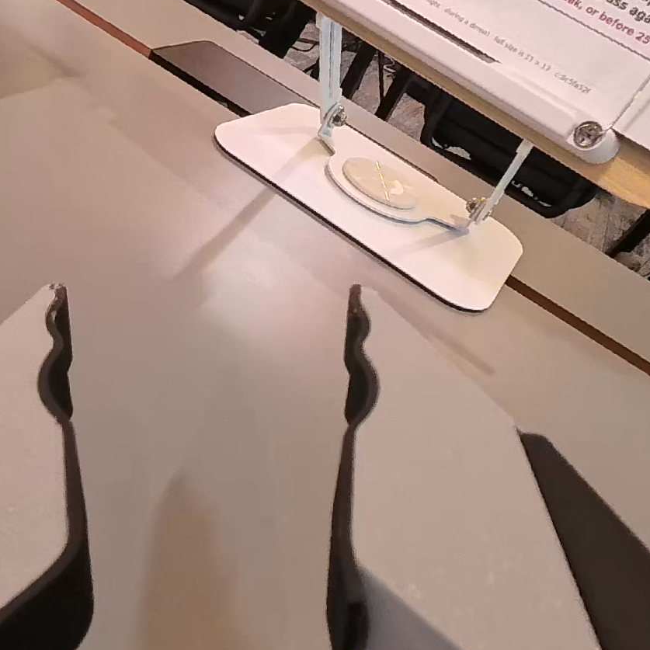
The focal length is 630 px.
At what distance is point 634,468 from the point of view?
37.5 cm

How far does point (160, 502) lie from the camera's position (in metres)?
0.21

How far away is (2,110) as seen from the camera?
0.35 metres

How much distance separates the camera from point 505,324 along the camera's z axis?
0.43m

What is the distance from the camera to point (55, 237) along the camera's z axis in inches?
11.32

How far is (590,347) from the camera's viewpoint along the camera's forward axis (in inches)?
18.29

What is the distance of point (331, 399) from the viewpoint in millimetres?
297

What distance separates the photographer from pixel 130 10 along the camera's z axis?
22.30 inches
